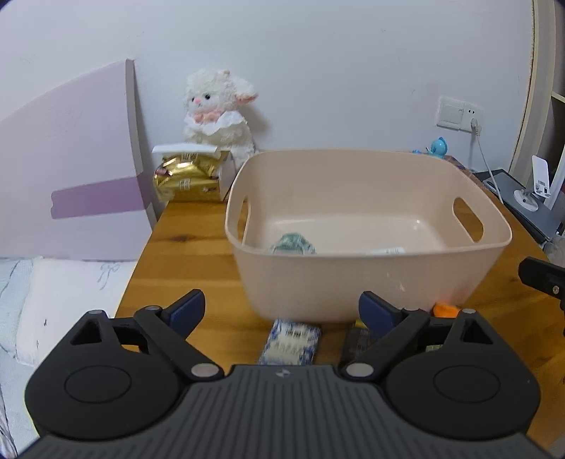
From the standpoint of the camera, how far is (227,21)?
1.467 ft

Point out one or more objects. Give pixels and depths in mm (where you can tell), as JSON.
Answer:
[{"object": "white plush lamb", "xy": [219, 109], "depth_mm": 488}, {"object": "bed", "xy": [53, 300]}, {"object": "dark packet", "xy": [355, 344], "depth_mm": 223}, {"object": "crumpled green cloth", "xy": [292, 244], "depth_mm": 325}, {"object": "blue-and-white packet", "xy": [291, 341], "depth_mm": 238}, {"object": "wooden table", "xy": [184, 254], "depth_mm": 370}]

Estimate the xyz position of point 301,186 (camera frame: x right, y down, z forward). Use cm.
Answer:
(2.7, -6.4, 38.3)

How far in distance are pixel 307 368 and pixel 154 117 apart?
702 millimetres

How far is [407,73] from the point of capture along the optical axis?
53.3 cm

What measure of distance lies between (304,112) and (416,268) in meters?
0.52

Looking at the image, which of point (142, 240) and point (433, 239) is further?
point (142, 240)

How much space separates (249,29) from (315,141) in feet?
1.10

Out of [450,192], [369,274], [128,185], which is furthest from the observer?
[128,185]

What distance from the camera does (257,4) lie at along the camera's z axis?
1.394ft

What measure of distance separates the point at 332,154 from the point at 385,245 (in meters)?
0.15

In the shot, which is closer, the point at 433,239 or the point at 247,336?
the point at 247,336

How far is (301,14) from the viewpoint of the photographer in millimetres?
446

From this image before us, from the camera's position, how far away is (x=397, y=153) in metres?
0.35

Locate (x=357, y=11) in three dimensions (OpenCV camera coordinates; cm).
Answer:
(17.2, -50.8, 43.5)

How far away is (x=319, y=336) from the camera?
0.25 meters

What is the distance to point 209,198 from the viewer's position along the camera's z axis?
468 millimetres

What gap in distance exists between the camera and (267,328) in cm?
27.7
